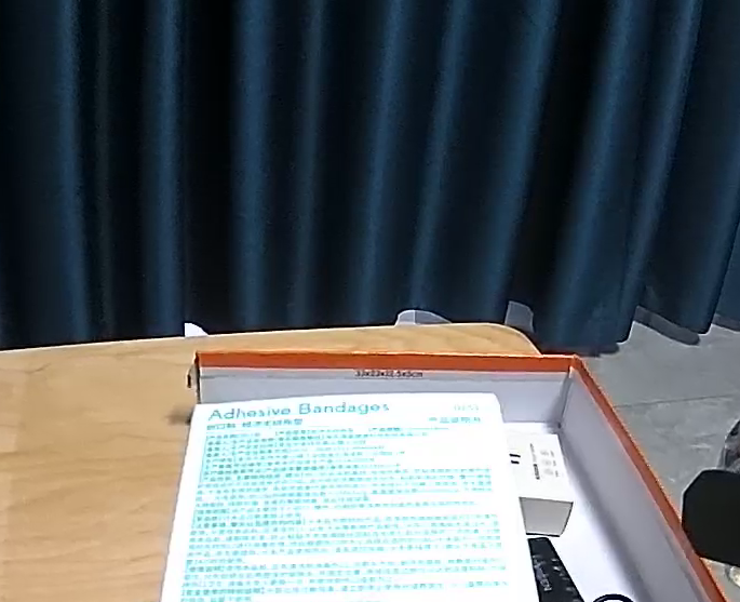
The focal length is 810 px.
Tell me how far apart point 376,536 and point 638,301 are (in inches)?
48.42

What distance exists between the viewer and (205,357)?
0.461 meters

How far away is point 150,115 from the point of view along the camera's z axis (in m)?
0.954

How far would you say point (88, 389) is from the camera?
19.13 inches

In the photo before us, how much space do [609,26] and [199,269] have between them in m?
0.689

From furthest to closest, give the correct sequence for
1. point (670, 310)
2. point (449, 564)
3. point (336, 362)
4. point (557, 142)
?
1. point (670, 310)
2. point (557, 142)
3. point (336, 362)
4. point (449, 564)

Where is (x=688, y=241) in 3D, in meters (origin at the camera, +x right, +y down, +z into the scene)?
(0.542, -0.115, 1.312)

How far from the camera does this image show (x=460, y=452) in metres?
0.168

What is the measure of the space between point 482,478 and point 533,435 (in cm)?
33.4

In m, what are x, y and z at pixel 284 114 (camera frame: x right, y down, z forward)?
(-0.112, -0.252, 1.062)

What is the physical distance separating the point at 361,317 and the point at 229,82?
0.394 metres

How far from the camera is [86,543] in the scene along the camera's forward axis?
37.6 centimetres

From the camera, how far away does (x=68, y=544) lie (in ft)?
1.221

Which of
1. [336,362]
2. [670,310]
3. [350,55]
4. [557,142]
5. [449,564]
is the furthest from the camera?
[670,310]

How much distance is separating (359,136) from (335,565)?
3.221 feet

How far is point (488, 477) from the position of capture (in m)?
0.161

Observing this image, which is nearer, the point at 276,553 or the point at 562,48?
the point at 276,553

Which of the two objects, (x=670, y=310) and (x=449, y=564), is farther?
(x=670, y=310)

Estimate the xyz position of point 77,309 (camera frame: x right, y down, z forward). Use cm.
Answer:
(-38.9, 0.3, 103.2)

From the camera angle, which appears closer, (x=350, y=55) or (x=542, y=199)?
(x=350, y=55)

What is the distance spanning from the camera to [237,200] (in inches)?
42.21

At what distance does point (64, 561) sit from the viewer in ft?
1.188

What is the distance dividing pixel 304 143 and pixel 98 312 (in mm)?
364
